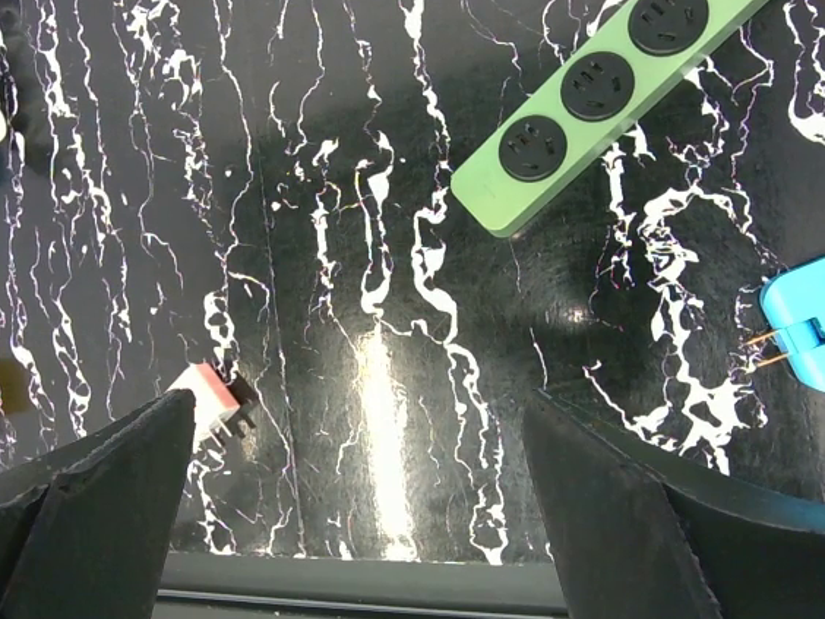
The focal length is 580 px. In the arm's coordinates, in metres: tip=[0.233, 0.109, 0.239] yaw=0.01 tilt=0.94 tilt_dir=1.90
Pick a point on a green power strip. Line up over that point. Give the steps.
Green power strip: at (680, 15)
Spot straight below the gripper: (505, 359)
Offset right in the picture ≈ 0.097 m
Offset up in the picture ≈ 0.178 m
Picture right, in the arm's axes = (cos(yaw), sin(yaw)) = (cos(0.01), sin(0.01)) = (1.000, 0.010)
Picture up, in the arm's axes = (-sin(yaw), cos(yaw)) = (-0.010, 1.000)
Move = offset right × picture right + offset up × picture up = 0.097 × (1.000, 0.010) + 0.178 × (-0.010, 1.000) = (0.095, 0.179) m
Goal = tip + move = (0.233, 0.109) + (0.095, 0.179) = (0.328, 0.288) m
Length of the move = √(0.095² + 0.179²) = 0.203 m
Already lined up (within 0.02 m)? 0.203 ≥ 0.02, so no
